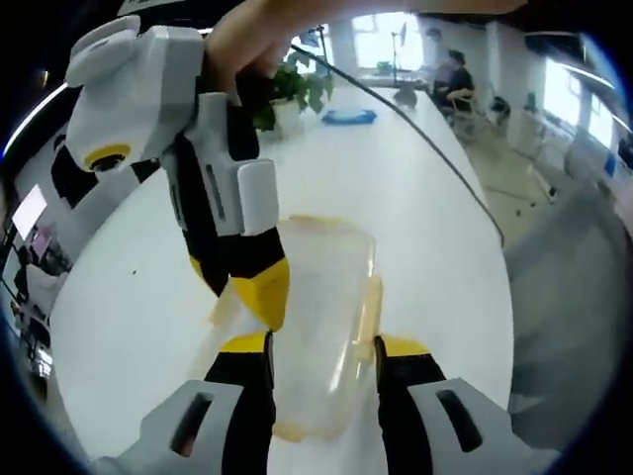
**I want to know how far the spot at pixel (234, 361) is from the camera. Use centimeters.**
7.4 centimeters

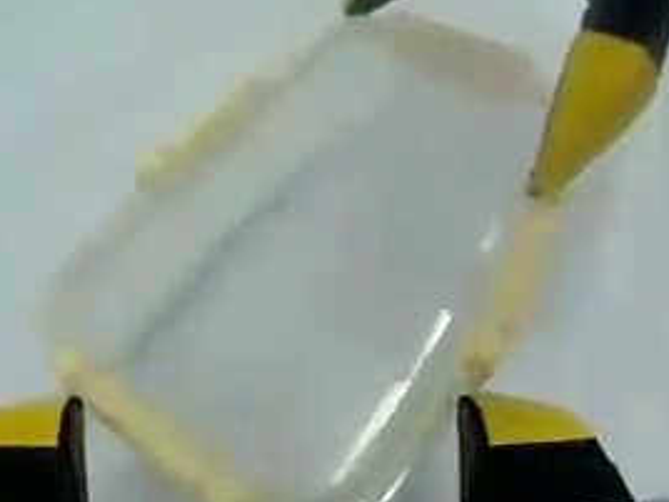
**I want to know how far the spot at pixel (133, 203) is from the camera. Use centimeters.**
23.1 centimeters

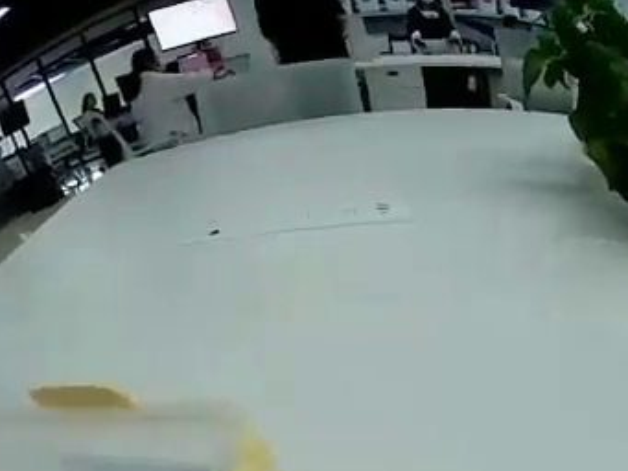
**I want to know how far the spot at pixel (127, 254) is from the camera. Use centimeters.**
47.6 centimeters

